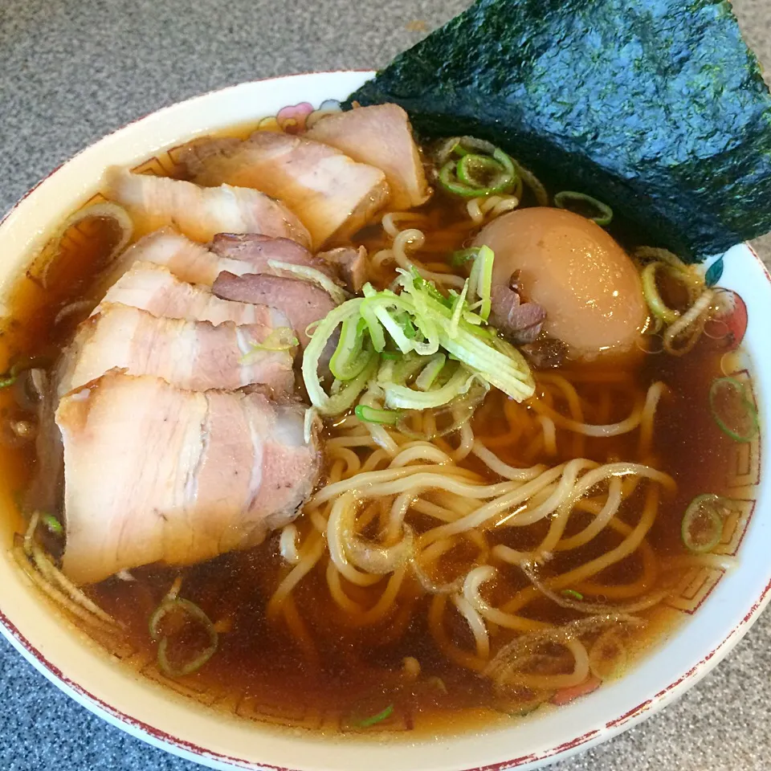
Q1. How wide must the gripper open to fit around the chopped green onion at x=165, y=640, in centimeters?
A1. 2.0 cm wide.

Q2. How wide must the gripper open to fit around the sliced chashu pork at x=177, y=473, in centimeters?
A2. 6.7 cm wide.

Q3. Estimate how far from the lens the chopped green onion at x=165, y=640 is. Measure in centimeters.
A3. Looks like 26.9 cm.

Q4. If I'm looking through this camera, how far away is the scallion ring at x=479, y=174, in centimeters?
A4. Its depth is about 35.5 cm.

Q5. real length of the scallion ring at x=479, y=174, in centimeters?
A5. About 2.6 cm.

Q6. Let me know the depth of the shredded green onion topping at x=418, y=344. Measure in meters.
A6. Approximately 0.290 m.

